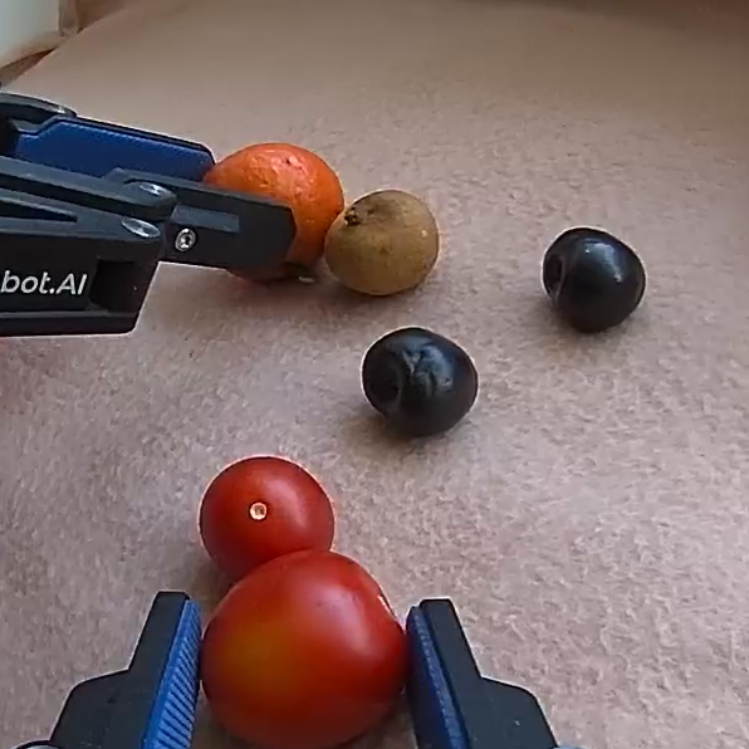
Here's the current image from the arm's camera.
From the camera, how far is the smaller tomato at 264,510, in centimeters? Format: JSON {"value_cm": 13.5}
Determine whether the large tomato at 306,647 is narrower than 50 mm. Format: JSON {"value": true}
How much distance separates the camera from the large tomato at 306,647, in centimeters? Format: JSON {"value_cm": 10.9}
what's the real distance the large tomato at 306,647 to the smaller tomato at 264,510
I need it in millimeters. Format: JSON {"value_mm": 32}
